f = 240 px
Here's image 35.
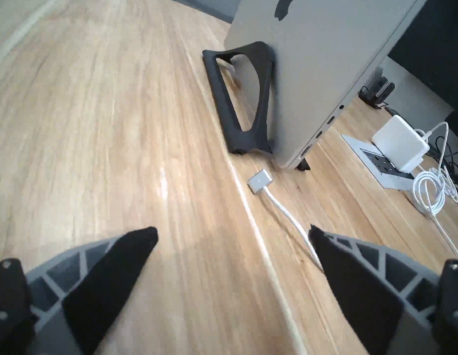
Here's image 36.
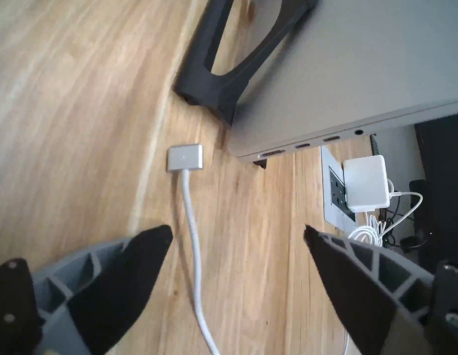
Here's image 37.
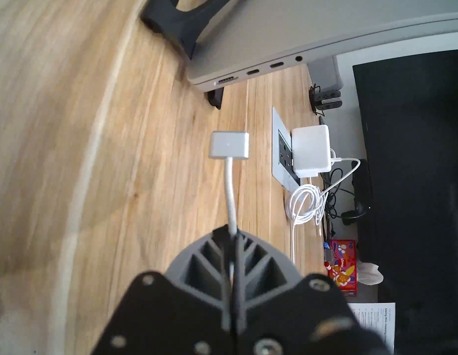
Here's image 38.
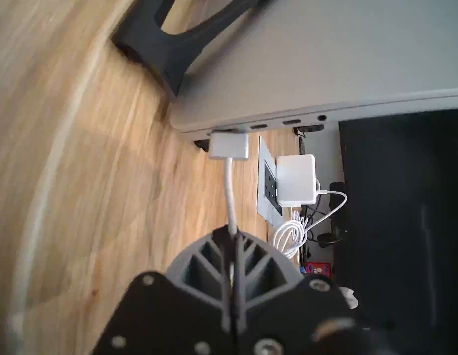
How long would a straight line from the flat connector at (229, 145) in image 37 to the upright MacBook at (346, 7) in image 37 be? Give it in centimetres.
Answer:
The upright MacBook at (346, 7) in image 37 lies at a distance from the flat connector at (229, 145) in image 37 of about 9.9 cm.
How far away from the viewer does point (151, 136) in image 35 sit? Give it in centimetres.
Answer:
Point (151, 136) in image 35 has a depth from the camera of 18.4 cm.
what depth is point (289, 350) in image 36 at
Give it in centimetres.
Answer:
Point (289, 350) in image 36 appears at a camera distance of 19.9 cm.
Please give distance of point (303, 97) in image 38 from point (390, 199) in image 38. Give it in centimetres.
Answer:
Between point (303, 97) in image 38 and point (390, 199) in image 38, the distance is 113.7 cm.
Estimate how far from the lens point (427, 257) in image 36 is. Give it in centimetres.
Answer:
Measured from the camera, point (427, 257) in image 36 is 82.7 cm away.
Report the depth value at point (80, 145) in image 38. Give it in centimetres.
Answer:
Seen from the camera, point (80, 145) in image 38 lies at a depth of 8.7 cm.
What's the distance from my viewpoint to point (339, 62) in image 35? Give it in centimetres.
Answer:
Measured from the camera, point (339, 62) in image 35 is 16.6 cm away.
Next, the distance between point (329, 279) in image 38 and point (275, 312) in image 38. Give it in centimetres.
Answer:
Measured point to point, point (329, 279) in image 38 and point (275, 312) in image 38 are 2.4 cm apart.
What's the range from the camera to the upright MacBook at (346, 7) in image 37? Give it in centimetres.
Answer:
By my estimate, the upright MacBook at (346, 7) in image 37 is 11.3 cm from the camera.
